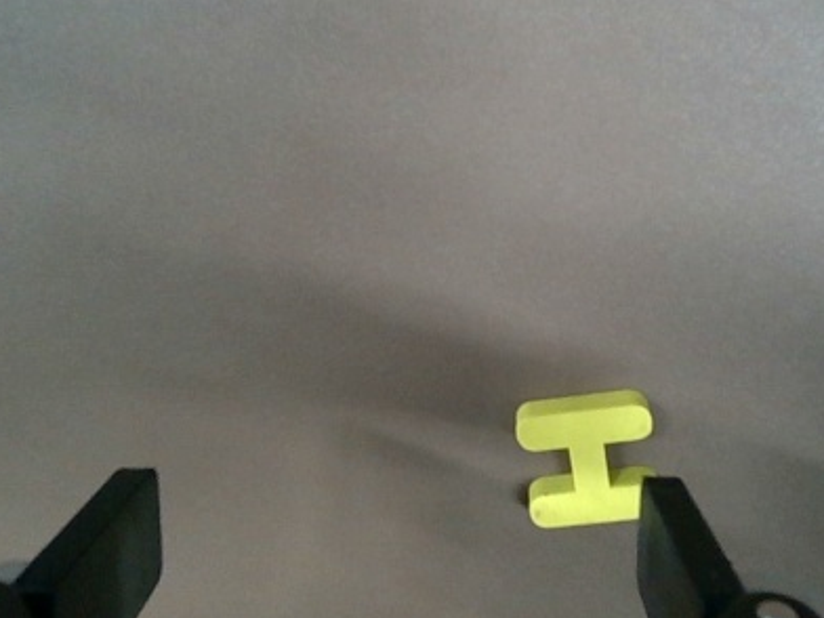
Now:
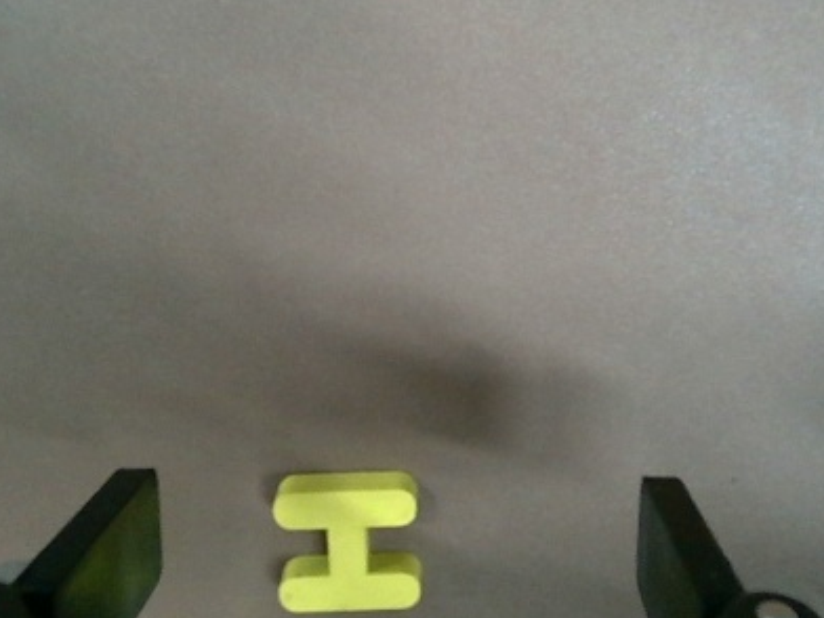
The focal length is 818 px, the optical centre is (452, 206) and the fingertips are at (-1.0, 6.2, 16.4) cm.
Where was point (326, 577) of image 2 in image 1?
[572, 493]
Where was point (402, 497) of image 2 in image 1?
[637, 411]
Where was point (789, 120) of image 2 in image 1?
out of view
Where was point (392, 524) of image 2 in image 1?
[629, 439]
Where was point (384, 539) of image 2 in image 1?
[620, 455]
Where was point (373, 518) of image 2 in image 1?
[611, 433]
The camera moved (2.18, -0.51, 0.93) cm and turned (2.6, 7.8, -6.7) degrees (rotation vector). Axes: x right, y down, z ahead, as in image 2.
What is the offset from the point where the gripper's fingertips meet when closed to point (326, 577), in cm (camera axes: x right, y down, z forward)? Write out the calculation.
In image 1: (572, 493)
Lens distortion: small
Corrected for the turn = (572, 493) rotated by (-2.6, -7.8, 6.7) degrees = (424, 539)
Parallax in x = 424 - 326 = 98 px
Pixels from centre = 424 - 452 = -28 px
Depth = (focal length * move right - pixels from centre * move ahead) / parallax = (818 * 2.18 - (-28) * 0.93) / 98 = (1783.24 - (-26.04)) / 98 = 1809.28 / 98 = 18.5 cm
Right of the camera = (x - centre x) * depth / focal length = (326 - 452) * 18.5 / 818 = -2.8 cm
Down from the camera = (y - centre y) * depth / focal length = (577 - 206) * 18.5 / 818 = 8.4 cm
From the fingertips = (right, down, depth) - fingertips = (-2.8, 8.4, 18.5) - (-1.0, 6.2, 16.4) = (-1.8, 2.2, 2.1) cm
Between the fingers? no
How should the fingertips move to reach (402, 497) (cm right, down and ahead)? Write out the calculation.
In image 1: (637, 411)
Lens distortion: small
Corrected for the turn = (637, 411) rotated by (-2.6, -7.8, 6.7) degrees = (498, 460)
Parallax in x = 498 - 402 = 96 px
Pixels from centre = 498 - 452 = 46 px
Depth = (focal length * move right - pixels from centre * move ahead) / parallax = (818 * 2.18 - 46 * 0.93) / 96 = (1783.24 - 42.78) / 96 = 1740.46 / 96 = 18.1 cm
Right of the camera = (x - centre x) * depth / focal length = (402 - 452) * 18.1 / 818 = -1.1 cm
Down from the camera = (y - centre y) * depth / focal length = (497 - 206) * 18.1 / 818 = 6.4 cm
From the fingertips = (right, down, depth) - fingertips = (-1.1, 6.4, 18.1) - (-1.0, 6.2, 16.4) = (-0.1, 0.2, 1.7) cm
Between the fingers? no
